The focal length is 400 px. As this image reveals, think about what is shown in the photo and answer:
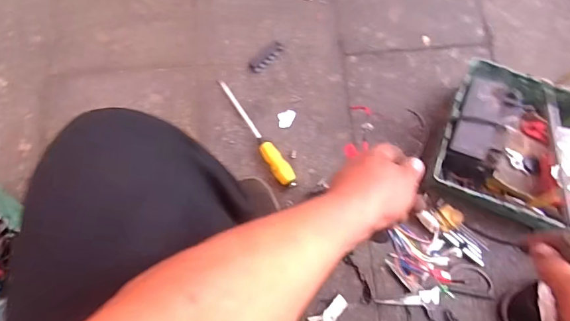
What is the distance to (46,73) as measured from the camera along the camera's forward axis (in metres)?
0.78

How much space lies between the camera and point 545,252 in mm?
387

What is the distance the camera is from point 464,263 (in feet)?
2.44

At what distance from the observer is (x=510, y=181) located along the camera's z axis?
723 mm

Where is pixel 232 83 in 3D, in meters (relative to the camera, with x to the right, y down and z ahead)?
(-0.108, -0.158, 0.807)

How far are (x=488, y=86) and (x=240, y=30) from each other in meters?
0.48

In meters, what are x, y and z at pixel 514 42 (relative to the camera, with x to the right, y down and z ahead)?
(0.473, -0.245, 0.852)

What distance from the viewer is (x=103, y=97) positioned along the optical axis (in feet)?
2.58

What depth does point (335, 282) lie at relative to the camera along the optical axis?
73.6 cm

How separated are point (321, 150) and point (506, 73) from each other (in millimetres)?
361

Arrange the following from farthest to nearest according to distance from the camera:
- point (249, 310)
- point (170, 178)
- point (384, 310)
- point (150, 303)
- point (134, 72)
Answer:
point (134, 72), point (384, 310), point (170, 178), point (249, 310), point (150, 303)

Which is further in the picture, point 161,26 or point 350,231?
point 161,26

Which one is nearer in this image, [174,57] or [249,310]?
[249,310]

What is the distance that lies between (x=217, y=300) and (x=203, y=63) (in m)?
0.66

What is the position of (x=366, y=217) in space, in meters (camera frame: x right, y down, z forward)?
(0.071, 0.050, 0.363)

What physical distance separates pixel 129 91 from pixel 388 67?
532 millimetres

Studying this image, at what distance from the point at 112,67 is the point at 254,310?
70.3 centimetres

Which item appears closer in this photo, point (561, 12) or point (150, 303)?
point (150, 303)

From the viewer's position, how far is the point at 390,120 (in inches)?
31.27

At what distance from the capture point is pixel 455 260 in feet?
2.44

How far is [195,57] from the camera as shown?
0.82 metres

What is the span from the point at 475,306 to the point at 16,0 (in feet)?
3.63

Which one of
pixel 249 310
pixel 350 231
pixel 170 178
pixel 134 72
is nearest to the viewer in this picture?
pixel 249 310
